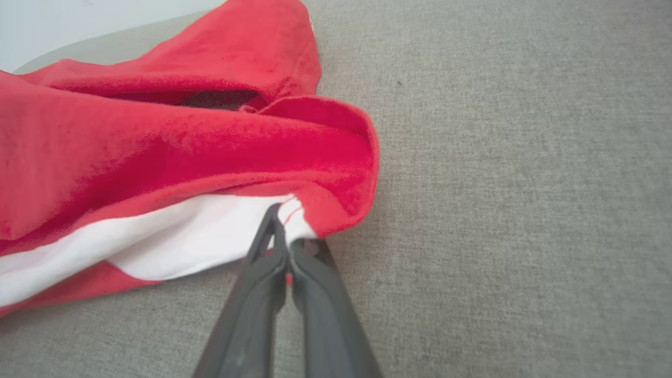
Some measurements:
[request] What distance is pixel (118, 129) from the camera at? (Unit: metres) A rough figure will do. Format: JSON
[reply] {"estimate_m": 0.12}
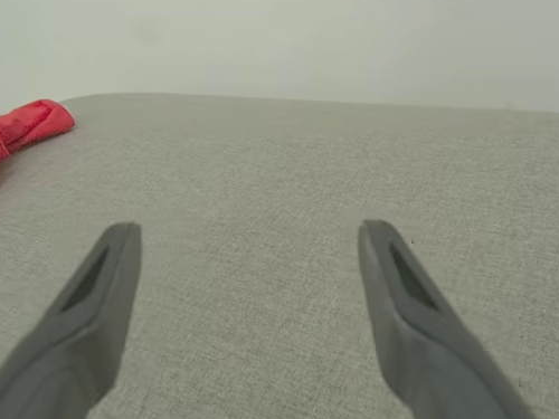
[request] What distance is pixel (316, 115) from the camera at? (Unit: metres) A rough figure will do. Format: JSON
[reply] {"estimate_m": 0.43}
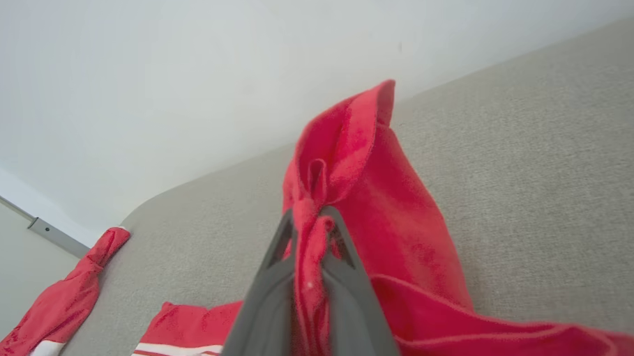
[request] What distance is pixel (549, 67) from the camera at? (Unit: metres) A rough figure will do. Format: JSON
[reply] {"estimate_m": 0.30}
